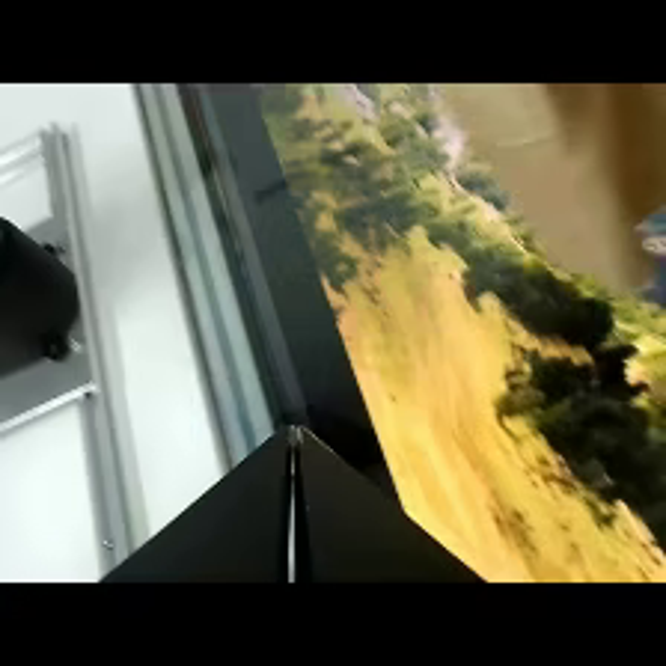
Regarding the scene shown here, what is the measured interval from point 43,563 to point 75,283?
23.9cm

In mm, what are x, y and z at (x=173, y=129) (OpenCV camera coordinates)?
(-113, -237, 672)

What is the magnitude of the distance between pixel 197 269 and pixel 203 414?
5.39 inches

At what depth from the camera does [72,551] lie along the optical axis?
511 millimetres

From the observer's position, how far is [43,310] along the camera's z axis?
567 mm

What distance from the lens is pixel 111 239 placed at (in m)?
0.638

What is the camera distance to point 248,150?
620mm

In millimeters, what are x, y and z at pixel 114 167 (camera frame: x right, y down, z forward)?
(-174, -201, 679)

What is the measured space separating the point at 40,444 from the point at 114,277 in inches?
6.34

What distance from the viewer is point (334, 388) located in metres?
0.484

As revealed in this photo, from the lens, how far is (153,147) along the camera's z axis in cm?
67.2

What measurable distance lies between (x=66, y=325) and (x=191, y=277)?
0.116 metres

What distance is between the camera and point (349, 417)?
1.536 feet

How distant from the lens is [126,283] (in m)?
0.609

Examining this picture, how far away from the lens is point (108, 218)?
652mm

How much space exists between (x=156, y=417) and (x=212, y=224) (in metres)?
0.181

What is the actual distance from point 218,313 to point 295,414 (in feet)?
0.396

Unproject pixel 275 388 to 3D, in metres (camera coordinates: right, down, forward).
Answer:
(-0.010, 0.014, 0.506)
